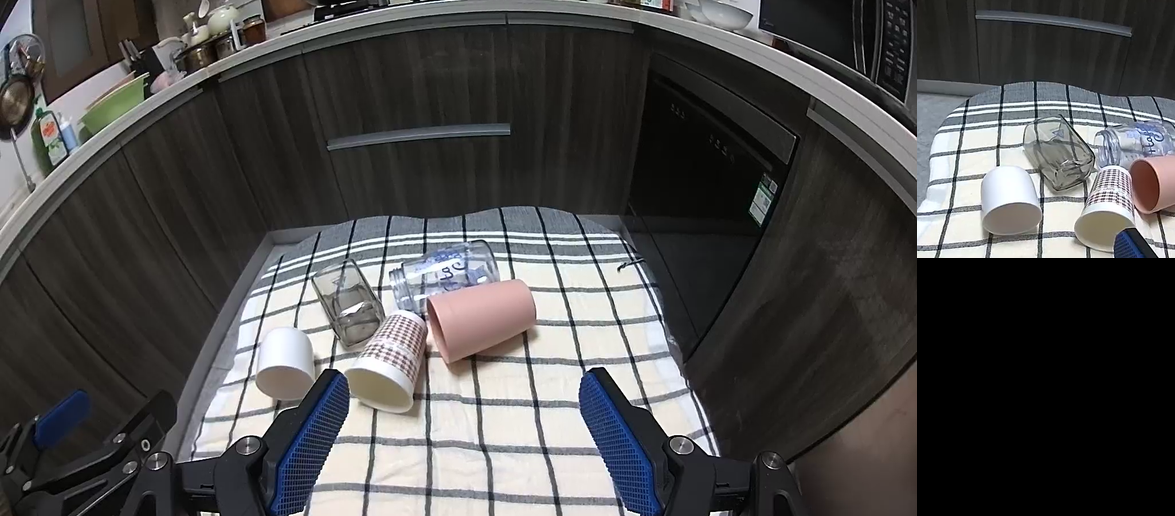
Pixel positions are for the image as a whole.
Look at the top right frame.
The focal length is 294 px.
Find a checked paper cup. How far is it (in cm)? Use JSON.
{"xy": [1106, 212], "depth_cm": 29.7}
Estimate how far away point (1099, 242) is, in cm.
32.8
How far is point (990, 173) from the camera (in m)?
0.35
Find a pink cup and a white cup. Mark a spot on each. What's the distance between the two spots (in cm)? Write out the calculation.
Pink cup: at (1168, 183), depth ≈ 32.8 cm
White cup: at (1010, 200), depth ≈ 30.9 cm
Offset across the image ≈ 20.1 cm
Depth offset = 32.8 - 30.9 = 1.9 cm
Distance = √(offset across the image² + depth offset²) = √(20.1² + 1.9²) = 20.2 cm
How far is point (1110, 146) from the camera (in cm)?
38.8
